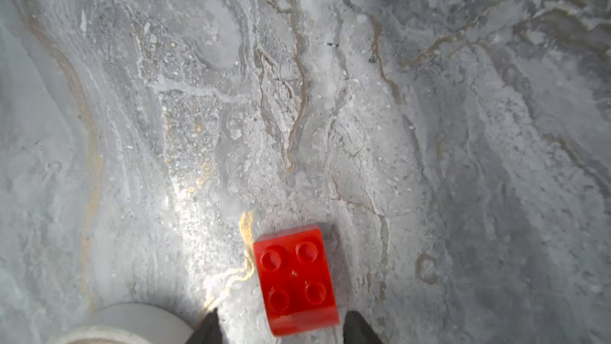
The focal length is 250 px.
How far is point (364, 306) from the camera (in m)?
0.127
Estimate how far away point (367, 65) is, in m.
0.129
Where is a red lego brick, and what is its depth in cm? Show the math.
Pixel: (292, 263)
Edges: (261, 287), (329, 273)
Size in the image = sqrt((329 - 261)^2 + (287 - 273)^2) = 69 px
Real size ≈ 3.2 cm
Distance from the camera = focal length * real size / size in the image = 250 * 3.2 / 69 = 11.6 cm
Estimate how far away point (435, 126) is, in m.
0.126
